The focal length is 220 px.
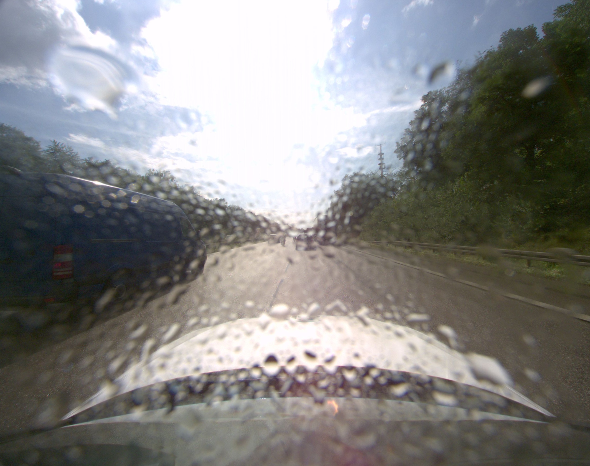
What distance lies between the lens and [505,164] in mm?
14702

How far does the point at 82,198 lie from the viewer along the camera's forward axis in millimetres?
4017

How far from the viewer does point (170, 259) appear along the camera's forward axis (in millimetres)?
6451

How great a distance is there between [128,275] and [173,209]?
8.44ft

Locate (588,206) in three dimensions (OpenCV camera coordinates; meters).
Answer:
(13.18, -1.14, 10.06)

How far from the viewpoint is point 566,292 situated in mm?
5350

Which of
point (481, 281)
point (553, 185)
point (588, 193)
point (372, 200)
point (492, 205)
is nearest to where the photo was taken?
point (481, 281)

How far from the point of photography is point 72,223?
150 inches

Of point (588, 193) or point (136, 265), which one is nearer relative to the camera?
point (136, 265)

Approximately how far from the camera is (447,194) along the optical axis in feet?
66.9

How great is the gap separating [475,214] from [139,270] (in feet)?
61.5

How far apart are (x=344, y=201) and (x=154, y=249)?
5833 cm

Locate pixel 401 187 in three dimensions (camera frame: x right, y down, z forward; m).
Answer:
(23.07, -9.76, 49.66)

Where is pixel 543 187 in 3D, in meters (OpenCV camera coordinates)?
(13.44, -2.41, 12.16)

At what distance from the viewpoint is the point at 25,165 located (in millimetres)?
3356

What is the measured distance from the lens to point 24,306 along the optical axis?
3.13 meters

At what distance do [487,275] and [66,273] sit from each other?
433 inches

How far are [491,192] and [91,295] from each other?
73.3ft

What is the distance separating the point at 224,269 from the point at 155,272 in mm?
3992

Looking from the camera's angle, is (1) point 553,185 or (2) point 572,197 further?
(1) point 553,185

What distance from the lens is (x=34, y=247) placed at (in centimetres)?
323

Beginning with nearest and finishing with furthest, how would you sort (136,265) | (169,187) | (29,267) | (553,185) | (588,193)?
1. (29,267)
2. (136,265)
3. (588,193)
4. (553,185)
5. (169,187)

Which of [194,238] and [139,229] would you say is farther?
[194,238]
